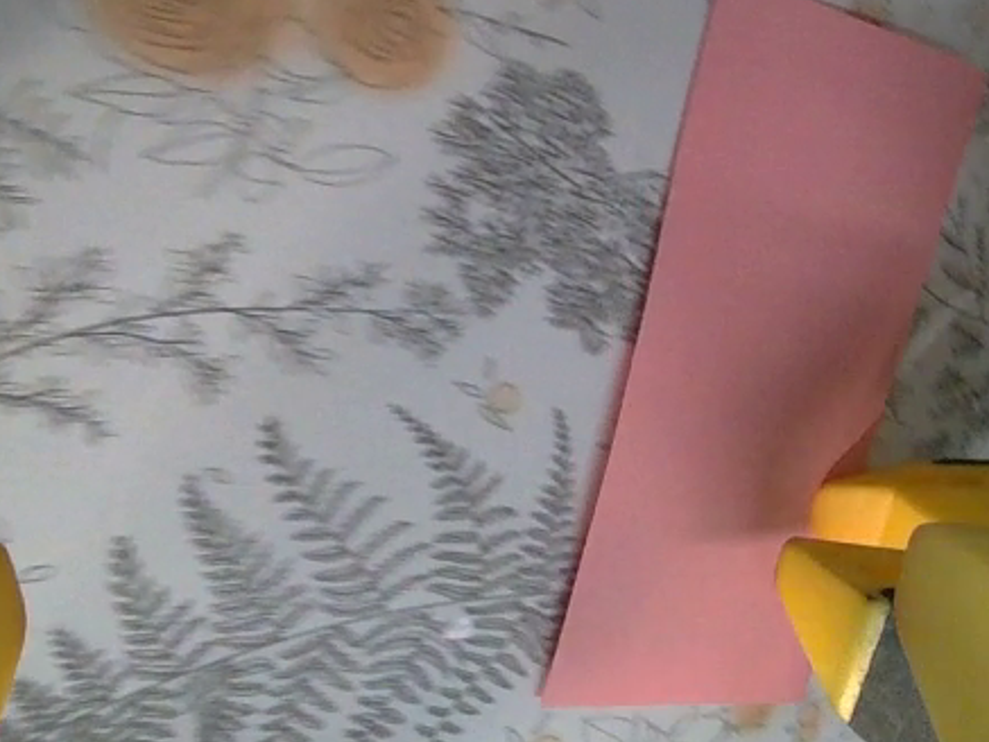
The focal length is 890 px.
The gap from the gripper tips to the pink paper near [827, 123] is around 19.5 cm.
